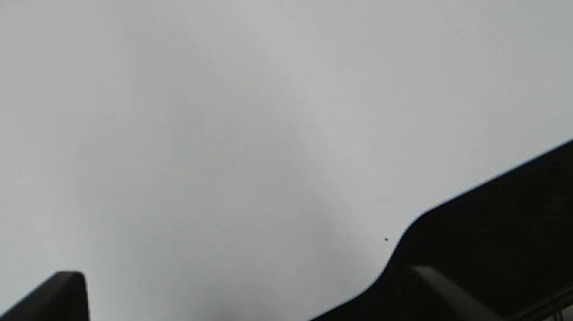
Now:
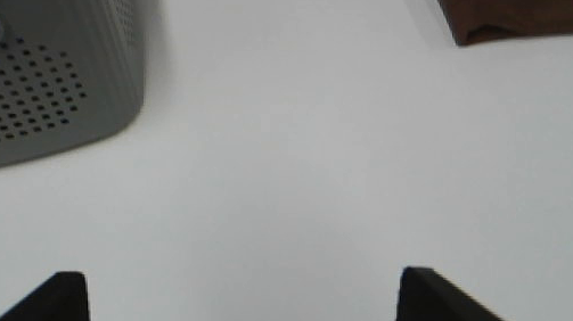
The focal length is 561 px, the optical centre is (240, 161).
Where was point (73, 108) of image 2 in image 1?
out of view
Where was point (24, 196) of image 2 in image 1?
out of view
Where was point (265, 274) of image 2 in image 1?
[165, 165]
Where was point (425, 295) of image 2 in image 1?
on the gripper
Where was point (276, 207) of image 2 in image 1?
[163, 83]
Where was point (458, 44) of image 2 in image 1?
out of view
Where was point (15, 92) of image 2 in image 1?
out of view
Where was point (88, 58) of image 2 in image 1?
out of view
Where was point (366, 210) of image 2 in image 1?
[266, 68]
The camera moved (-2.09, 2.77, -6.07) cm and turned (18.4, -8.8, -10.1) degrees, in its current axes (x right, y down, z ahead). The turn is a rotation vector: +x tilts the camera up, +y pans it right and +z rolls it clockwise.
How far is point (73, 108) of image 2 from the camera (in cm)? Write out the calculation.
Same point in image 1: out of view, so can't triangulate
Depth: about 42.1 cm
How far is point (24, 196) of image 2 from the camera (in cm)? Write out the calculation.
Same point in image 1: out of view, so can't triangulate
Depth: about 43.8 cm
